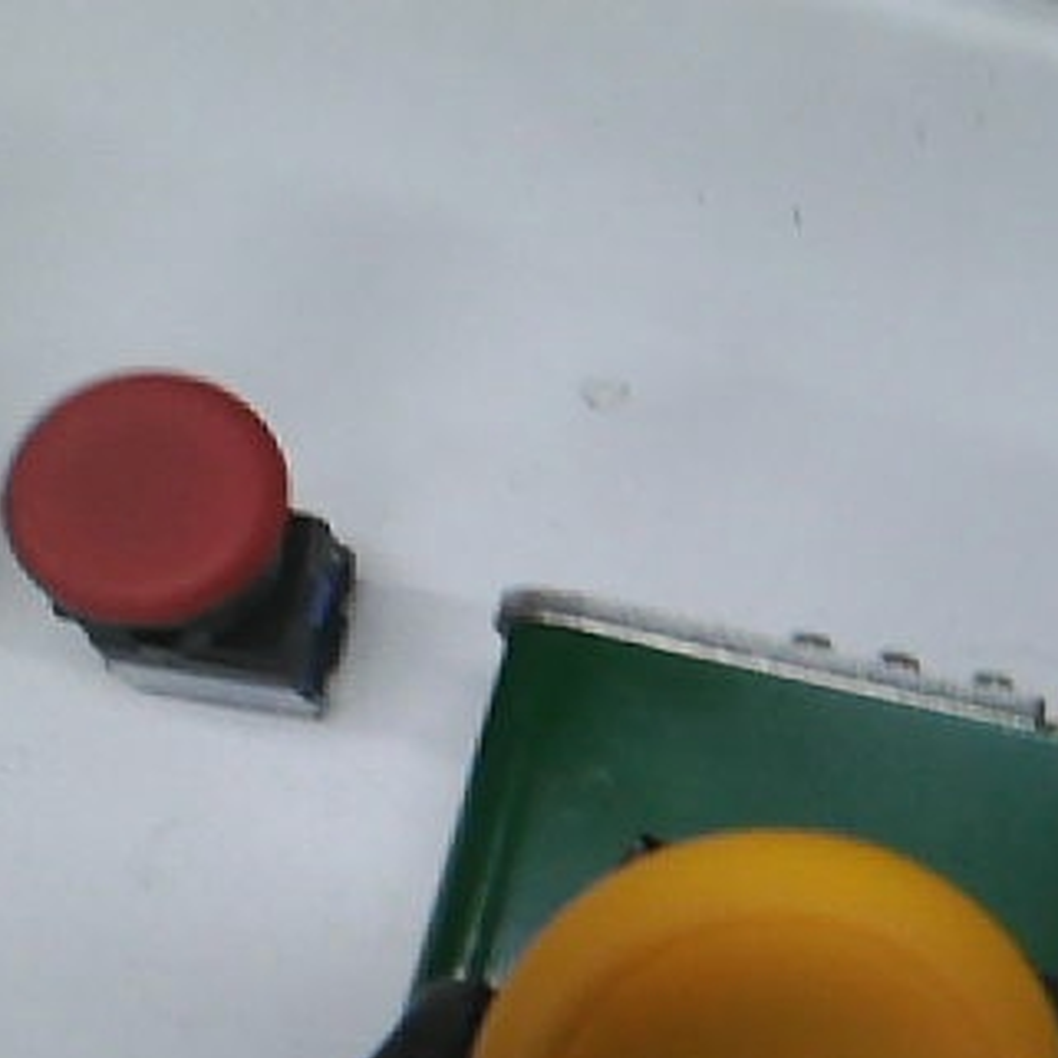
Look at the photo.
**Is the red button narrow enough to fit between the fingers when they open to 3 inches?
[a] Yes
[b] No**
[a]

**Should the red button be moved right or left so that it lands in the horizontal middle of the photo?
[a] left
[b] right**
[b]

